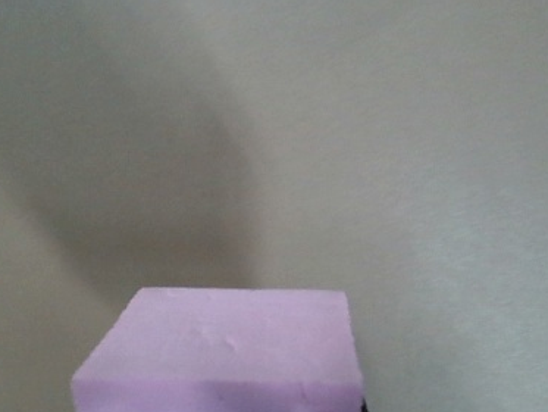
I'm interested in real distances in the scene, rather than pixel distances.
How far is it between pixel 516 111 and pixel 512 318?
0.090 m

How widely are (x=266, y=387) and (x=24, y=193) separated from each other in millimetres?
167

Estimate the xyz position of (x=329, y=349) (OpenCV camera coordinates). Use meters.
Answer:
(0.013, 0.034, 0.133)

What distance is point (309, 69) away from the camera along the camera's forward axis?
229 mm

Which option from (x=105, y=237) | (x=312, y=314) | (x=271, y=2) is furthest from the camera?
(x=105, y=237)

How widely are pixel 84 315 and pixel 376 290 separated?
0.130 m

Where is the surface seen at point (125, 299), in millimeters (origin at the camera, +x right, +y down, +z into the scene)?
(-66, 41, 250)

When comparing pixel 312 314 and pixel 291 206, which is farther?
pixel 291 206

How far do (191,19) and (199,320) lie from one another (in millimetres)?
130

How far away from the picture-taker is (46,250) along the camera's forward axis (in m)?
0.246

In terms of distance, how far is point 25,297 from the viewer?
25.0cm

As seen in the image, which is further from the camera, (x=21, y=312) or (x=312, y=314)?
(x=21, y=312)

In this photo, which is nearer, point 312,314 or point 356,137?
point 312,314

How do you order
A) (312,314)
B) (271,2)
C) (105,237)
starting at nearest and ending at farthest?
(312,314) → (271,2) → (105,237)

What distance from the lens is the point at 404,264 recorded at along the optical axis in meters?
0.245

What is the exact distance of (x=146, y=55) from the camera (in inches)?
8.99

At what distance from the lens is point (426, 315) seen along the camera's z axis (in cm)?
25.0

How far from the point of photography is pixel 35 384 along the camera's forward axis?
0.259 metres

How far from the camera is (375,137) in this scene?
9.21 inches

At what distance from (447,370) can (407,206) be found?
0.078m

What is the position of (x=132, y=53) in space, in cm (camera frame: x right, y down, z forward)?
(-5.7, -6.1, 22.8)

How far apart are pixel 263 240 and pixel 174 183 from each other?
4.5cm

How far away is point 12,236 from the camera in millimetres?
245
